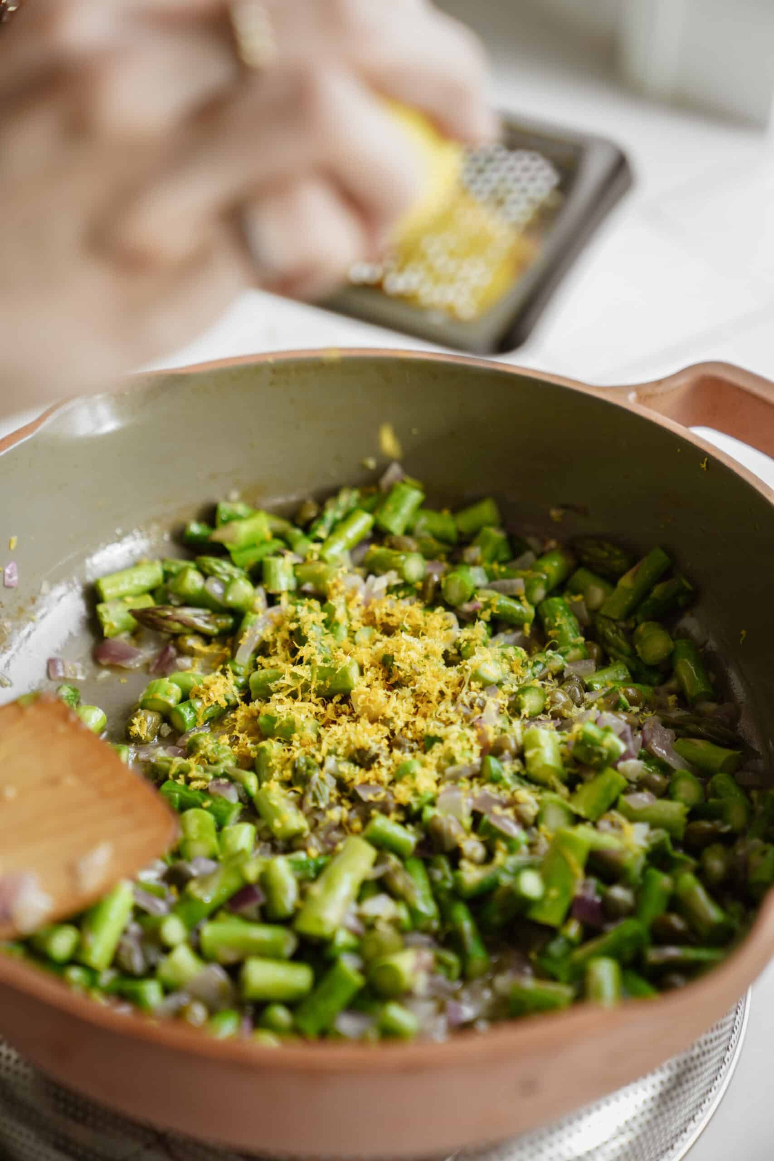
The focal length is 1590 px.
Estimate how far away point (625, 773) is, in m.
0.45
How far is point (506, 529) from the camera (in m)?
0.52
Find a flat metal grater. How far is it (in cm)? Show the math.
Position in the image: (494, 241)
Edges: (390, 326), (610, 143)
Size in the image = sqrt((610 - 390)**2 + (326 - 143)**2) = 286 px
Real size ~ 12.0 cm
Depth = focal length * real size / size in the image = 1590 * 12.0 / 286 = 66.7 cm
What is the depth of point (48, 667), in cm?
48.6
